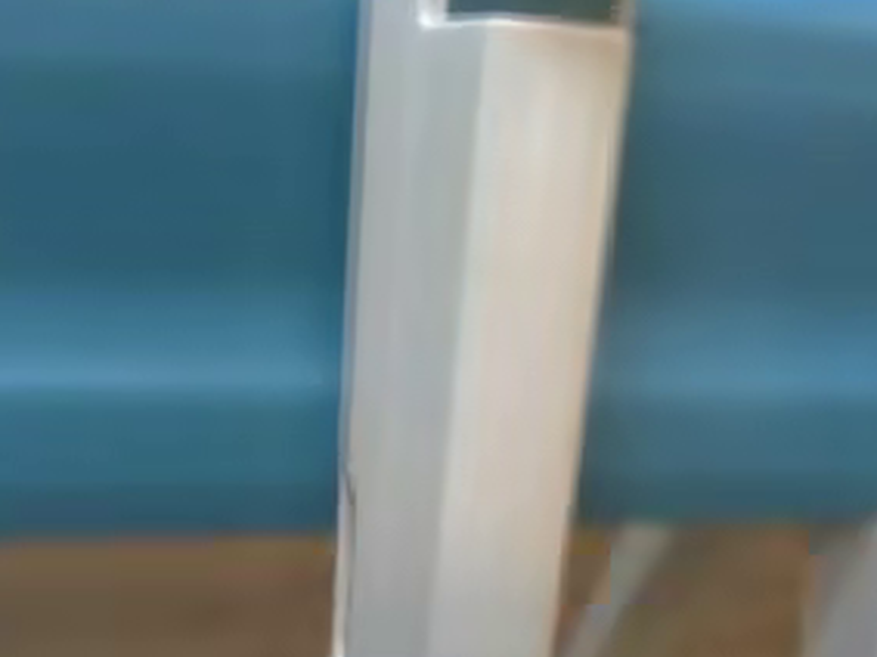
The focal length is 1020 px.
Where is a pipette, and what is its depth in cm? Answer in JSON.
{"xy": [460, 376], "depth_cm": 12.5}
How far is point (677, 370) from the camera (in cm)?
15.2
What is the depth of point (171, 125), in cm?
13.0
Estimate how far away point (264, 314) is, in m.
0.141
